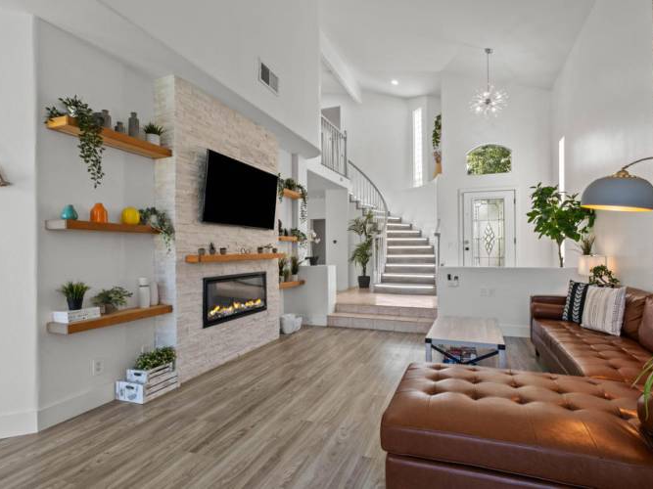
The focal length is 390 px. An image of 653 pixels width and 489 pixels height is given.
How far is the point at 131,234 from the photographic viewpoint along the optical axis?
362 cm

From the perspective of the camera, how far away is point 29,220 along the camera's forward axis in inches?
112

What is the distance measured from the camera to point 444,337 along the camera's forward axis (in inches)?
139

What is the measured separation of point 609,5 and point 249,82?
4231 mm

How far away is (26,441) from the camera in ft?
8.84

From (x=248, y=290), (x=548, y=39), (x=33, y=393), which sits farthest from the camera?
(x=548, y=39)

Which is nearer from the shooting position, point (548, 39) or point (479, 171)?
point (548, 39)

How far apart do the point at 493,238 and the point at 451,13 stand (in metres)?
4.29

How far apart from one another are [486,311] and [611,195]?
4.06 meters

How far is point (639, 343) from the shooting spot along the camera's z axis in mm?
3127

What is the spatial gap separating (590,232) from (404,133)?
6.35m

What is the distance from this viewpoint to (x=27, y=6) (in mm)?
2756

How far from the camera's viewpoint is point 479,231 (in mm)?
8098

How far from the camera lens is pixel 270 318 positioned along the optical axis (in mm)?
5382

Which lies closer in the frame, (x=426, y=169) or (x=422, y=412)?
(x=422, y=412)

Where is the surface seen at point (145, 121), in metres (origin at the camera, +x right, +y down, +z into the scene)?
(-1.70, -1.16, 3.77)

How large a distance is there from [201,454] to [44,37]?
3.13 metres

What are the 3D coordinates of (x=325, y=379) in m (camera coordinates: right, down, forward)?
(-0.01, 1.30, 3.79)

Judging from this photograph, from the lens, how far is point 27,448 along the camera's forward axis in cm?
260

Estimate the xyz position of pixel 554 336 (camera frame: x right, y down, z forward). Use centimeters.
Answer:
(205, 83, 348)

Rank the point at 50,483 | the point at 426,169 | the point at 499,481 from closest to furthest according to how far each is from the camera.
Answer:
the point at 499,481, the point at 50,483, the point at 426,169

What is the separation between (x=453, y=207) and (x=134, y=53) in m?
6.55

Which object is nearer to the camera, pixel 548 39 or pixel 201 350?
pixel 201 350
